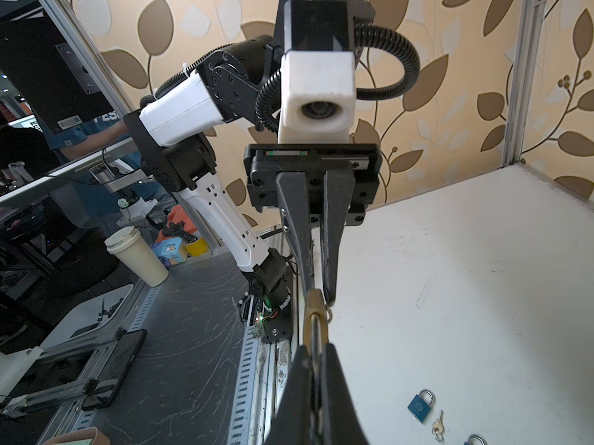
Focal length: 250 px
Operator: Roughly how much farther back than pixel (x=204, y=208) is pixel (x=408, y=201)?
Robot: 11.1 inches
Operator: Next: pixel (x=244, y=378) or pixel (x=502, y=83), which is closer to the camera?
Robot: pixel (x=244, y=378)
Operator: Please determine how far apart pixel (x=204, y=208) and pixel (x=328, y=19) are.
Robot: 15.9 inches
